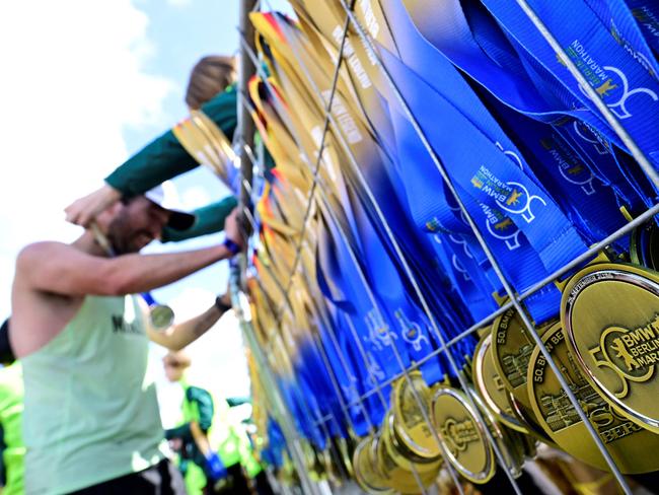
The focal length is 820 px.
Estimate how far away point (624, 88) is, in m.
0.531
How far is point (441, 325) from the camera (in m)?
0.720
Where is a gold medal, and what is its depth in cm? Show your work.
Location: (494, 386)
Endpoints: (477, 346), (513, 429)
Span in pixels = sqrt((513 - 477)^2 + (429 - 346)^2) = 90 px
Actual span: about 7.0 cm
Depth = focal length * actual span / span in pixels = 820 * 7.0 / 90 = 63.8 cm
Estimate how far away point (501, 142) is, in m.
0.598
